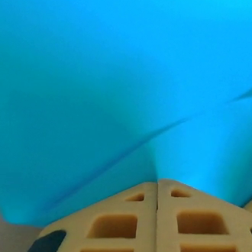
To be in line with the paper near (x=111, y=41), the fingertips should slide 11 mm left.
